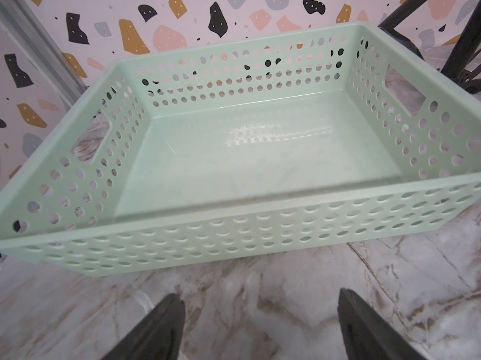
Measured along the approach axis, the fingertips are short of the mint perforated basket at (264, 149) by 18 centimetres.
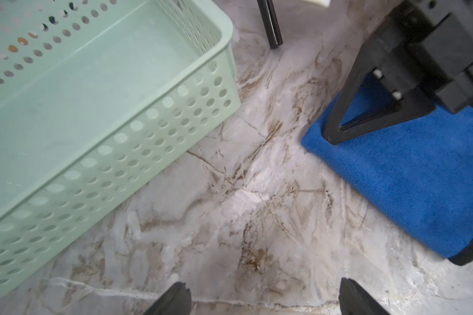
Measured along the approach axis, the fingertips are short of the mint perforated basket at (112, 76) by 22 centimetres.
